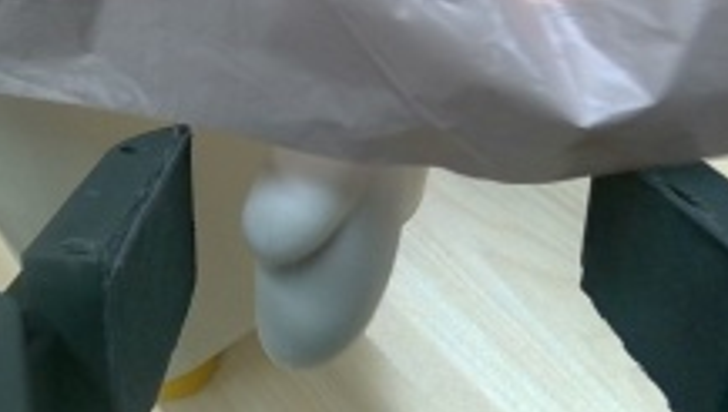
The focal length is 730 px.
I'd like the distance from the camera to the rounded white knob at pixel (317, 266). 114mm
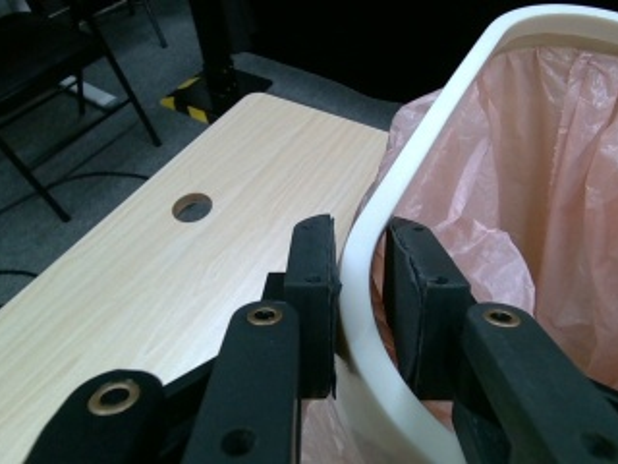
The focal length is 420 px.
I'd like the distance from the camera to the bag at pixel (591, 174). 155mm
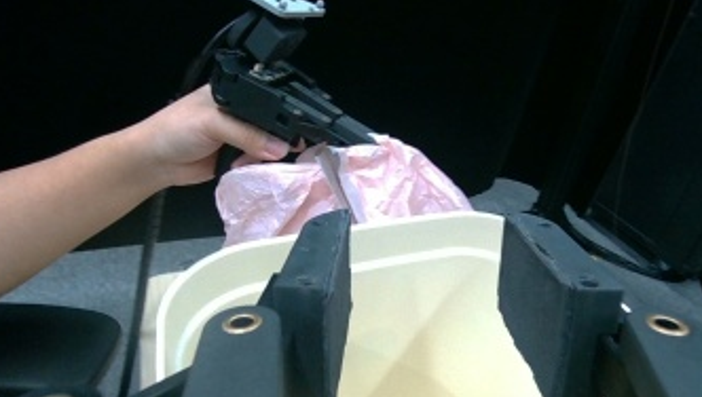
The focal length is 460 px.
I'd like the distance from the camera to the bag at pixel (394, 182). 339mm
